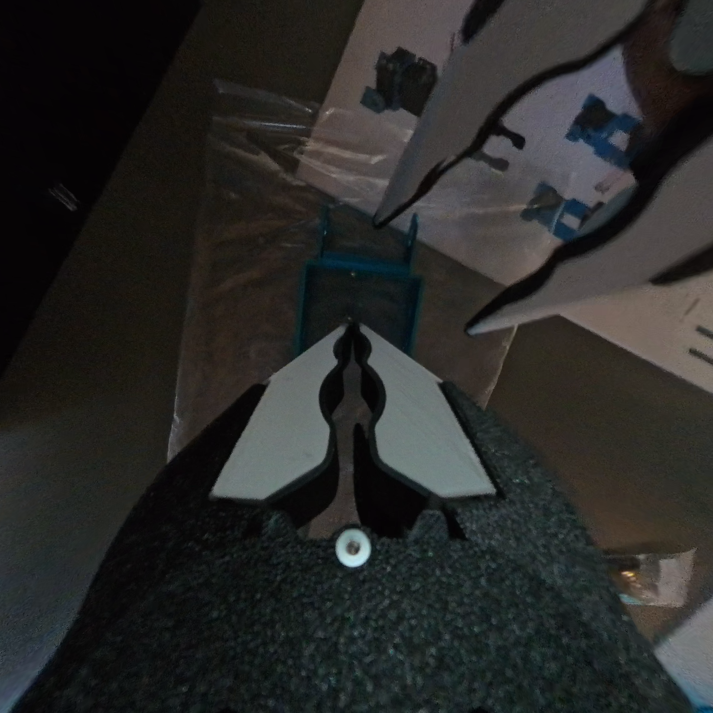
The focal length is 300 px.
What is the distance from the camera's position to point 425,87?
0.141 m

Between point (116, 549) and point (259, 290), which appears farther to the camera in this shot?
point (259, 290)

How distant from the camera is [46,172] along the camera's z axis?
132 millimetres

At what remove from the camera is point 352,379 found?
0.172 m

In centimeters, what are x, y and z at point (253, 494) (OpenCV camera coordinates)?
(-2.2, 2.9, 6.4)

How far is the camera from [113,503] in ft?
0.627

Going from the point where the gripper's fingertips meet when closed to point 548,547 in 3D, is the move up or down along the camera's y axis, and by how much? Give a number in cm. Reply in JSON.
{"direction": "down", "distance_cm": 5.0}

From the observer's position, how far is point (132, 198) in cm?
15.3

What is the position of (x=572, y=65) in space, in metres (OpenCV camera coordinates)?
(0.056, -0.076, 0.078)

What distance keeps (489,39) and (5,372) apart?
0.274m

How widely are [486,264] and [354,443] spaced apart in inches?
4.91

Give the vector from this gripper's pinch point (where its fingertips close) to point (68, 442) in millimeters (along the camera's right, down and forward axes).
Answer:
(-175, 68, 30)

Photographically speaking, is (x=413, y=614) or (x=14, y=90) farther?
(x=14, y=90)

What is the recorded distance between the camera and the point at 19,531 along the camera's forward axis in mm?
197

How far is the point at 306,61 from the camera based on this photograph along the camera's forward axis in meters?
0.139

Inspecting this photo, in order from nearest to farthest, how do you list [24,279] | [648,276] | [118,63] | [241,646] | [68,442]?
[241,646] < [648,276] < [118,63] < [24,279] < [68,442]

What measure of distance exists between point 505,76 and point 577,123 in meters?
0.094

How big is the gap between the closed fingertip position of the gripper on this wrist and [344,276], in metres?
0.029

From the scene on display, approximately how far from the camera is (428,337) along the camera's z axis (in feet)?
0.546

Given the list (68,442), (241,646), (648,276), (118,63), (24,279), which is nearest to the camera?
(241,646)

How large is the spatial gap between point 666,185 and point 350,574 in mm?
118

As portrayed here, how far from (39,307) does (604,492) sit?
34.6cm

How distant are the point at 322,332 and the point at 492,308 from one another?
0.087 meters

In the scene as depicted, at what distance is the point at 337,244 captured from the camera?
0.157 metres

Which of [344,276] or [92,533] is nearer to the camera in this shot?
[344,276]

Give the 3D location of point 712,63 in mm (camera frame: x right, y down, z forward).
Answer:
(96, -79, 81)

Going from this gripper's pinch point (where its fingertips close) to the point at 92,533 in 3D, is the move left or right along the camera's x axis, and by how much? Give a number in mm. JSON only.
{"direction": "left", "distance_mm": 172}
